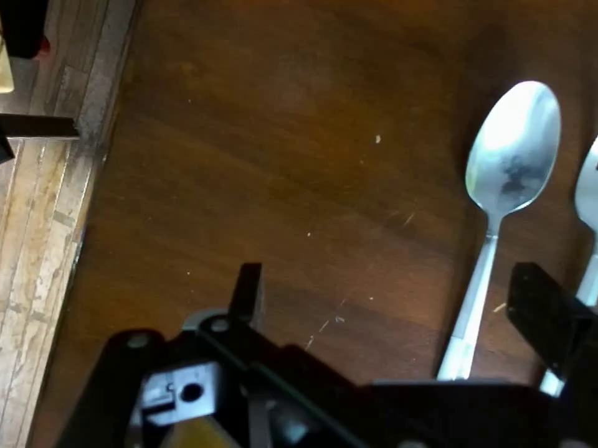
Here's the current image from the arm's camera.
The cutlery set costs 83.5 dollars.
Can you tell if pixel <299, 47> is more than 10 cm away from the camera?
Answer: yep
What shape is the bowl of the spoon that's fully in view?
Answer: Oval, like an egg
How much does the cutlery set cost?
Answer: The cutlery set costs 83.5 dollars.
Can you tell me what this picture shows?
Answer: A black gripper reaches over a dark brown wooden surface where shiny metal cutlery is lying, with a strip of lighter wooden floor at the left.
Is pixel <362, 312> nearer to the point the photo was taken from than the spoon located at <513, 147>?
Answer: nope
